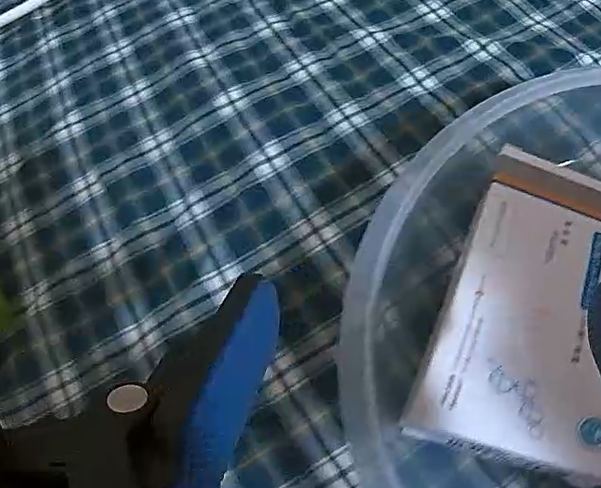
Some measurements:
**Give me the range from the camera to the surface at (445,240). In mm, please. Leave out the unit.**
186

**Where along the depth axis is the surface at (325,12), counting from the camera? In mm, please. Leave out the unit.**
276

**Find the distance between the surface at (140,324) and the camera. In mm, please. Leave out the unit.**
205

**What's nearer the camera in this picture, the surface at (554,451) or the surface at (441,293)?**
surface at (554,451)

